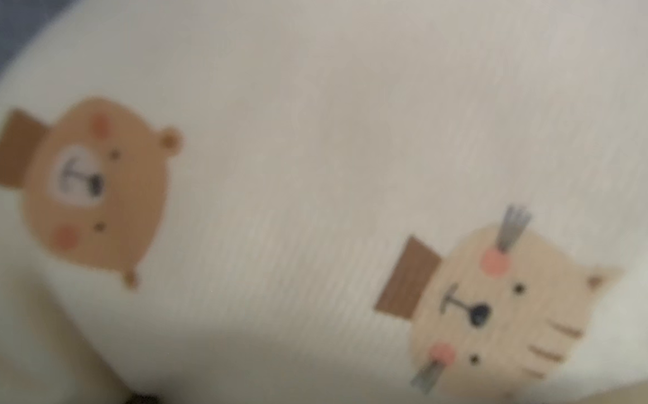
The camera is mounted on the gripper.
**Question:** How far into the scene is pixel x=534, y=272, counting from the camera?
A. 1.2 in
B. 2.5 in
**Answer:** B

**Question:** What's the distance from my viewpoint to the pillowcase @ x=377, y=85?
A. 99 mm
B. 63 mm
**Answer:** B

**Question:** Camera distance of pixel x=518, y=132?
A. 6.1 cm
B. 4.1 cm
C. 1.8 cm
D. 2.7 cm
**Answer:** A

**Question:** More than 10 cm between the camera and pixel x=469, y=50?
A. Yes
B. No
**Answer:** B

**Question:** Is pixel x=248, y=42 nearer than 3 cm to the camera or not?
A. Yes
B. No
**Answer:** B

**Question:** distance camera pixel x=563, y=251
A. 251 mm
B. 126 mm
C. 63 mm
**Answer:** C

